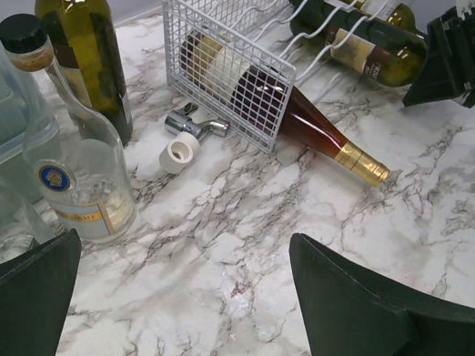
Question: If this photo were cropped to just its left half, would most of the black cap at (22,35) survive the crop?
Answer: yes

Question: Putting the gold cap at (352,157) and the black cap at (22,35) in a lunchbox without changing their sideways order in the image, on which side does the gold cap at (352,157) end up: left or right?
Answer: right

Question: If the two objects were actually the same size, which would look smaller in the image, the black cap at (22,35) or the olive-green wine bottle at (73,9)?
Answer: the olive-green wine bottle

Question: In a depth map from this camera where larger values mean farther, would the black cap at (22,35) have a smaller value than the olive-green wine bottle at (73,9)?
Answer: yes

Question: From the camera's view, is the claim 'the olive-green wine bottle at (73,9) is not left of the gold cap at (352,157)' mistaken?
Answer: yes

